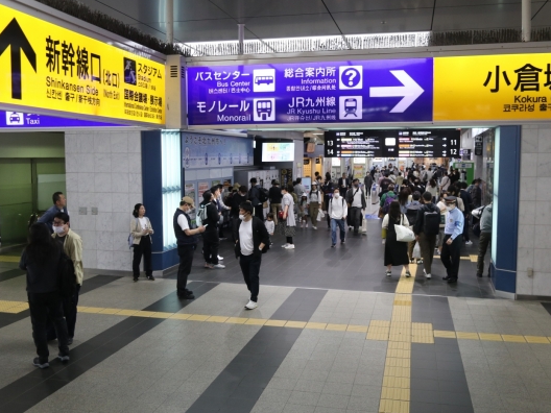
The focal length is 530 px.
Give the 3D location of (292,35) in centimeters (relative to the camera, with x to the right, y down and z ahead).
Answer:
(37, -366, 1141)

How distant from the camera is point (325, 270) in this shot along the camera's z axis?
9.88m

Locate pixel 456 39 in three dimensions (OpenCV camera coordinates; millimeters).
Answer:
(2676, -2475, 7780)

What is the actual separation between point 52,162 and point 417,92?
33.1 feet

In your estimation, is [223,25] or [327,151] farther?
[327,151]

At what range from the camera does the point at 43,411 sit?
455 cm

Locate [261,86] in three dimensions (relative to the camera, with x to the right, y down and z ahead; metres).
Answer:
(-0.23, -1.95, 8.62)

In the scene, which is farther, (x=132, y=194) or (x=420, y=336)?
(x=132, y=194)

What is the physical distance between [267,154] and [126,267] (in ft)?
29.0

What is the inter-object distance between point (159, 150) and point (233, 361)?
4.73 meters

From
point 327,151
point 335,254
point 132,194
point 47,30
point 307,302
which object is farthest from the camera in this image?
point 327,151

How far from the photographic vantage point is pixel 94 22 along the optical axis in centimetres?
688

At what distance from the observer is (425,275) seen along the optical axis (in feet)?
30.5

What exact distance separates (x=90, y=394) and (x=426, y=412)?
294 centimetres

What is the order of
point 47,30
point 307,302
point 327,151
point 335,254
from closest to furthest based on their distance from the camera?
point 47,30 < point 307,302 < point 335,254 < point 327,151

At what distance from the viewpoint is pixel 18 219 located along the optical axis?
13.0 m

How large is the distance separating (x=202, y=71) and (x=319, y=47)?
6.58 ft

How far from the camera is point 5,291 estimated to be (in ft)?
28.0

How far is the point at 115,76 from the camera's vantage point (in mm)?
7110

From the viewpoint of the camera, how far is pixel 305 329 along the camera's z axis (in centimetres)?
654

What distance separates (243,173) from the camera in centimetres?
1558

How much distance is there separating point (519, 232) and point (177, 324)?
5.02 m

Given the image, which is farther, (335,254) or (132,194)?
(335,254)
